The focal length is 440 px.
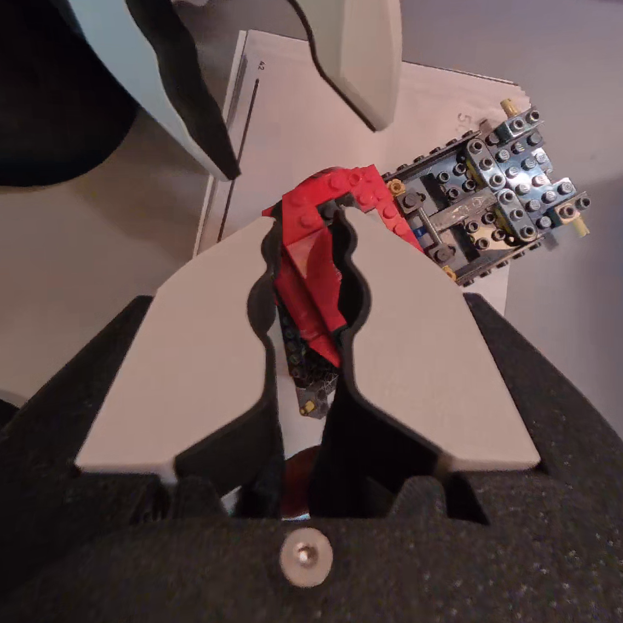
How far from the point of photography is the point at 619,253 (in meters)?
0.189

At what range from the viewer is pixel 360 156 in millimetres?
182

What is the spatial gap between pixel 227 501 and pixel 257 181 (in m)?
0.123

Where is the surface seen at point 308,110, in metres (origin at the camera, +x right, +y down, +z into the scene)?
(-0.001, -0.088, 0.181)

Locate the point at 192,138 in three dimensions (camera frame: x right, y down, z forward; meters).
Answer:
(-0.035, -0.052, 0.125)

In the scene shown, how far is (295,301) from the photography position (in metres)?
0.154

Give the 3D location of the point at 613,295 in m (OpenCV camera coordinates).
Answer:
(0.129, -0.009, 0.188)

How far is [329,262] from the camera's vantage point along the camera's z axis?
0.148m

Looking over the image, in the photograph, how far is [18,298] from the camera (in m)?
0.172

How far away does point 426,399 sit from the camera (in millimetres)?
74

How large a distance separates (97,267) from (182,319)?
4.15 inches

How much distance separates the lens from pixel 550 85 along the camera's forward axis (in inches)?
7.45

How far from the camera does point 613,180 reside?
0.622 feet

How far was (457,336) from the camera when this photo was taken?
8.5 centimetres
